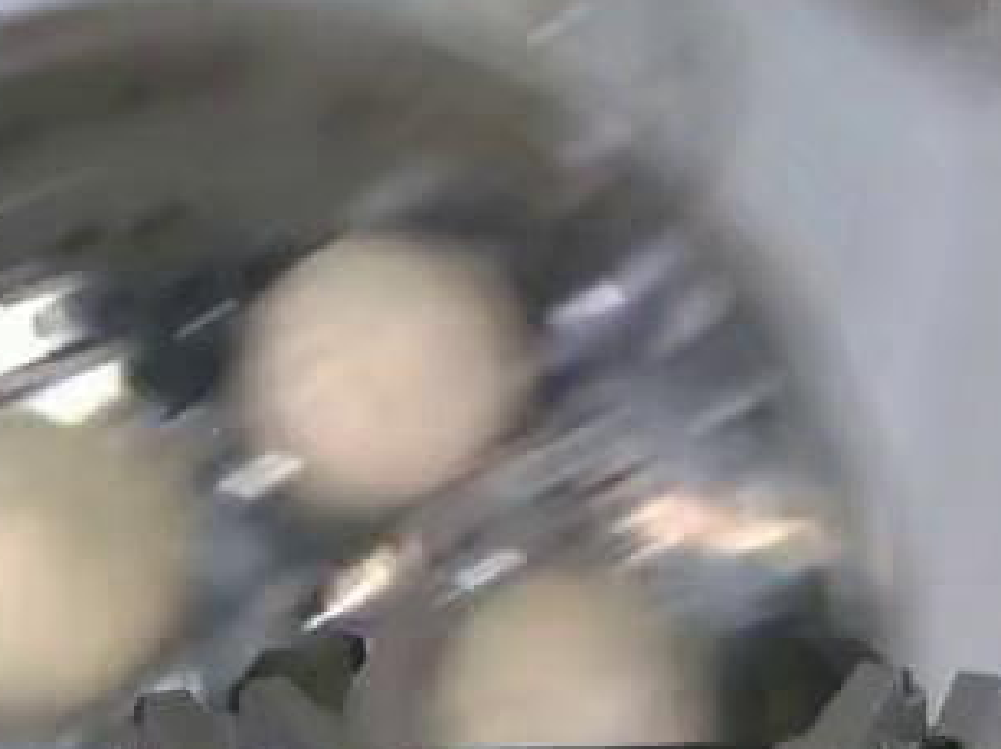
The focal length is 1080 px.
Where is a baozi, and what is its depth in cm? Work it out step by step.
Pixel: (377, 367)
Opposite edges: (295, 269), (472, 457)
Span in the image = √((472 - 295)² + (457 - 269)²) = 258 px
Physical span ≈ 7.0 cm
Distance from the camera = focal length · physical span / span in the image = 1080 · 7.0 / 258 = 29.3 cm
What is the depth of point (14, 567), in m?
0.233
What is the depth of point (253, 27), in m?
0.272
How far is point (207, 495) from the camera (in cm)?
29.9
